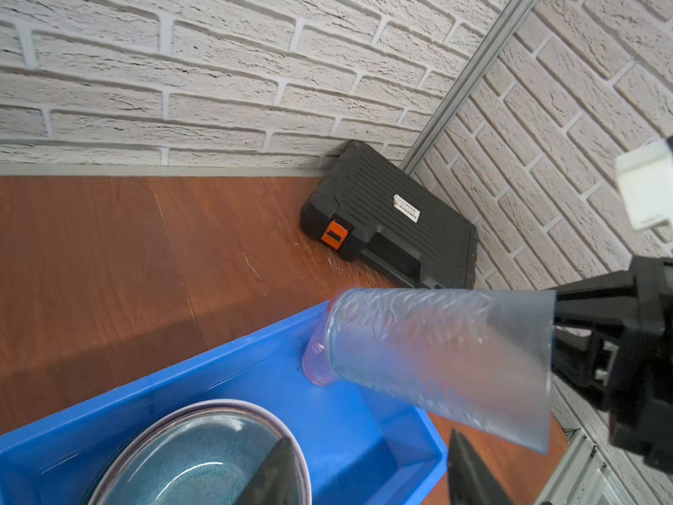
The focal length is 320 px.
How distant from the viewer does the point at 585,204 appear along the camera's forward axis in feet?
1.897

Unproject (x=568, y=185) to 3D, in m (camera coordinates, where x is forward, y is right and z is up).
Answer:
(0.600, 0.468, 0.125)

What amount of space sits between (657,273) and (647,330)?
52 mm

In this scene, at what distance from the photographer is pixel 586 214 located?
58.0 cm

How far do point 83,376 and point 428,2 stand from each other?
0.715 metres

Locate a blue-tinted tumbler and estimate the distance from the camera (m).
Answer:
(438,360), 0.172 m

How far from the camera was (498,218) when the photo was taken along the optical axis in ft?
2.382

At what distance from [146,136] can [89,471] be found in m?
0.432

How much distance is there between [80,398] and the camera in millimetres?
365

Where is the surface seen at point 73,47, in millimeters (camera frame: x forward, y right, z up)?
(433, -308, 228)

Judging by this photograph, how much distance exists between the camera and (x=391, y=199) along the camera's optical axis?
2.184ft

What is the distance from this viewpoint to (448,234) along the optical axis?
2.257 feet

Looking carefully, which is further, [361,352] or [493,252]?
[493,252]

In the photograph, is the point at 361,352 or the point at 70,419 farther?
the point at 70,419

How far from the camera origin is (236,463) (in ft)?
0.988

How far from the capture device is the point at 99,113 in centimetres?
50.0

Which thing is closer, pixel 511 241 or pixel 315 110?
pixel 315 110

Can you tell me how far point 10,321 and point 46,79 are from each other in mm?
275
